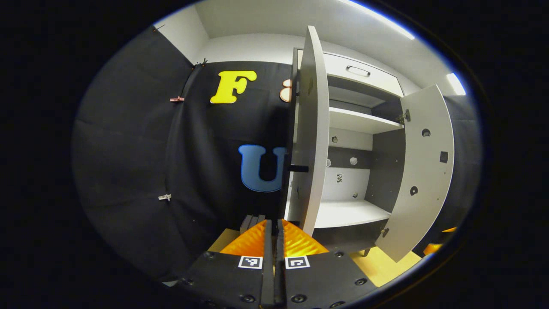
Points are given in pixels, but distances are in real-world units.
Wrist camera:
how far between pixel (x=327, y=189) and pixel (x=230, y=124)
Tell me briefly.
approx 56.4 cm

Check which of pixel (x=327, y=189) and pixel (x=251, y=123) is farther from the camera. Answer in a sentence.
Pixel (x=251, y=123) is the more distant one.

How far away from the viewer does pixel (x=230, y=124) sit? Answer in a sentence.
Pixel (x=230, y=124) sits about 66.9 cm away.

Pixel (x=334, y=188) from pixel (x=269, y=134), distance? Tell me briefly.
Roughly 41.7 cm in a straight line.

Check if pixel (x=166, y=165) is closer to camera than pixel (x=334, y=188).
No

